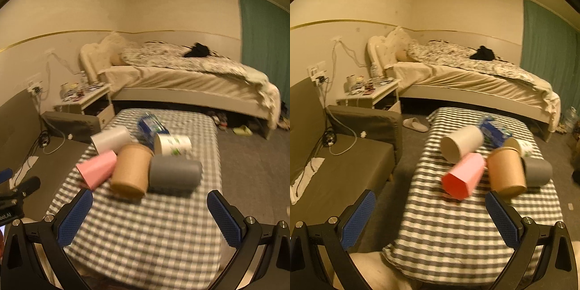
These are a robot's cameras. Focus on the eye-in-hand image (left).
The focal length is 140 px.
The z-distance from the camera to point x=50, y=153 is 74.7 cm.
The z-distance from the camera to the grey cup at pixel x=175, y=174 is 24.7 cm.
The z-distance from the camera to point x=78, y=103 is 93.5 cm.
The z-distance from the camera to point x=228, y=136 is 119.0 cm.
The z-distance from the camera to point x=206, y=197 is 25.8 cm.
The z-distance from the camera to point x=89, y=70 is 125.7 cm.
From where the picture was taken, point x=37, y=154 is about 75.5 cm away.
